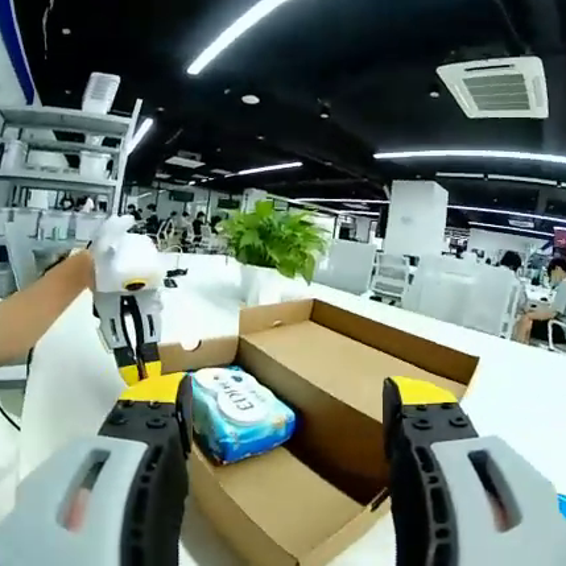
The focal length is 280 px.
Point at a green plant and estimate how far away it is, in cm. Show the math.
Position in the image: (265, 236)
Endpoints: (223, 221), (321, 253)
Size in the image = sqrt((321 - 223)**2 + (253 - 221)**2) = 103 px
Real size ~ 33.6 cm
Distance from the camera = focal length * real size / size in the image = 280 * 33.6 / 103 = 91.3 cm
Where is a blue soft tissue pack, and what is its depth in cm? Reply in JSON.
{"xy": [239, 417], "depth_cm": 23.9}
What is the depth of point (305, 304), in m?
0.466
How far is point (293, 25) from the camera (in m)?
1.717
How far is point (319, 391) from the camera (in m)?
0.264
